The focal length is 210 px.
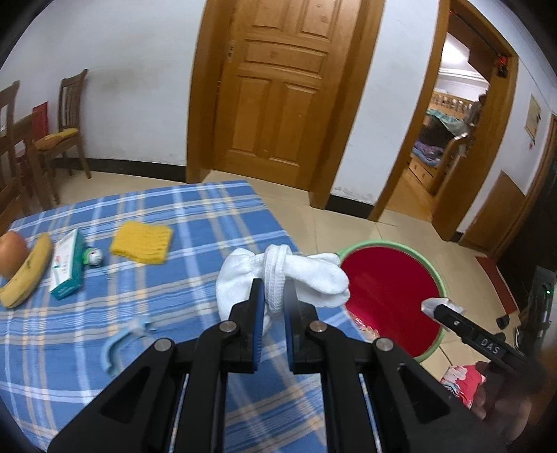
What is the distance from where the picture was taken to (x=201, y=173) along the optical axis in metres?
1.389

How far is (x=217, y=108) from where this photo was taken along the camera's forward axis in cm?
128.8

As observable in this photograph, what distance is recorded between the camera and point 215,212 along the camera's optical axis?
0.330 m

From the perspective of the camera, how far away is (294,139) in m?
1.389

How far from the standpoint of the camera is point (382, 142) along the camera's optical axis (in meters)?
1.124

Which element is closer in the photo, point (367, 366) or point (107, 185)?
point (367, 366)

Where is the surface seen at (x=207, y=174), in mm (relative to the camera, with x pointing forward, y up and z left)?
(1520, 420, 516)

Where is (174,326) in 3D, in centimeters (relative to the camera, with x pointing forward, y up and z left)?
(17.9, -9.5, 10.0)

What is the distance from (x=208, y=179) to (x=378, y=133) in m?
1.196

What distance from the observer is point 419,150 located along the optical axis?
121.65 inches

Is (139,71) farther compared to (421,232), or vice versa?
(421,232)

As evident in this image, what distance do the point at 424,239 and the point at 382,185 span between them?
2.151 feet

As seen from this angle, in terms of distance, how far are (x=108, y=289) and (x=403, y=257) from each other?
490mm

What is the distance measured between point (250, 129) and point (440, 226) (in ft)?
6.251

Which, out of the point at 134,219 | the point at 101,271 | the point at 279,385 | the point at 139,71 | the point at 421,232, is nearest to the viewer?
the point at 279,385

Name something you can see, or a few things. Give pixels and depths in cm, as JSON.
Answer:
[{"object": "white sock", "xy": [279, 275], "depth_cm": 11.7}]

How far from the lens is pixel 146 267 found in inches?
8.75

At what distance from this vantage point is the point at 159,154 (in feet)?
4.182
